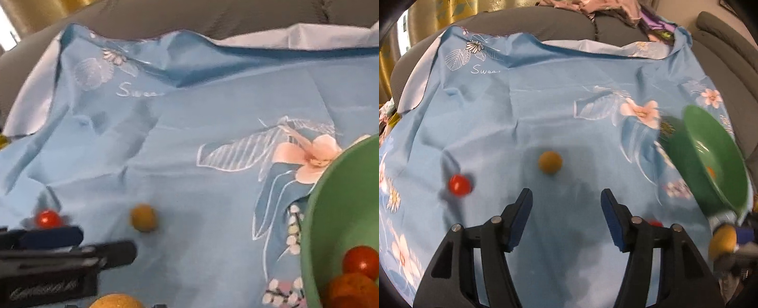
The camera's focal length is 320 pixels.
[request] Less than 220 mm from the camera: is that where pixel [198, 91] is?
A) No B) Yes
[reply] A) No
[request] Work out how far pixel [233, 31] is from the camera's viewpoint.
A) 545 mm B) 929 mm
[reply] A) 545 mm
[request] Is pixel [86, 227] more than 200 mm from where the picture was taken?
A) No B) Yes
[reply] B) Yes
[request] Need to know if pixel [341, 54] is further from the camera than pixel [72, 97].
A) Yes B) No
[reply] B) No
